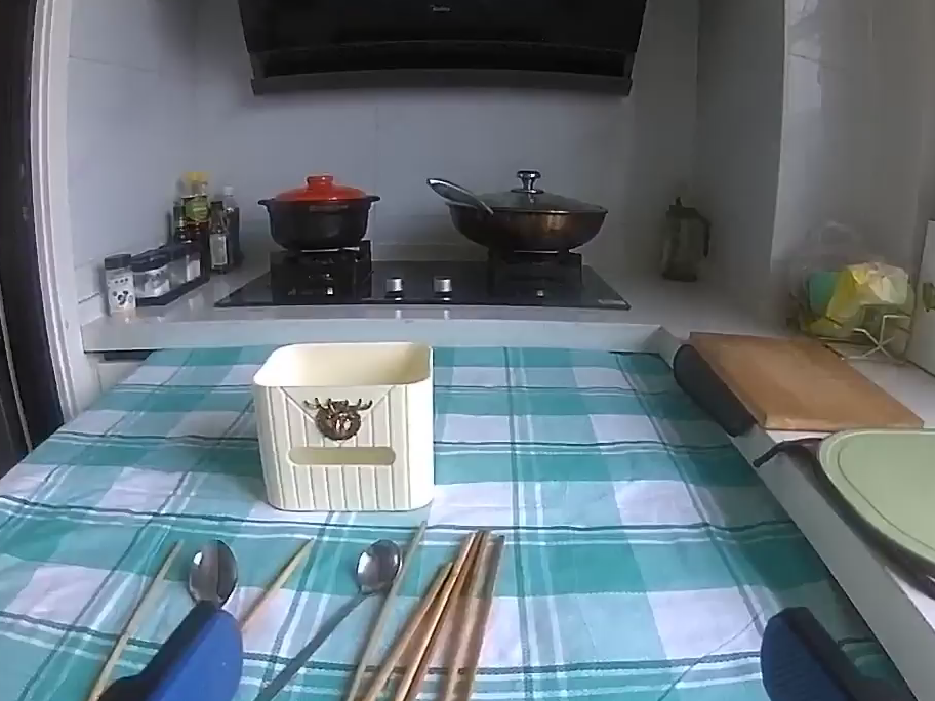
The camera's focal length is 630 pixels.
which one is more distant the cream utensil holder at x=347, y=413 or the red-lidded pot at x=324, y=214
the red-lidded pot
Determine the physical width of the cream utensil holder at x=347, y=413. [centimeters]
15.7 centimetres
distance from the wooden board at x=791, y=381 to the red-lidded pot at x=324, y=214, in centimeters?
89.4 centimetres
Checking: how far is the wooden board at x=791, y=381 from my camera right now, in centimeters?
70.9 centimetres
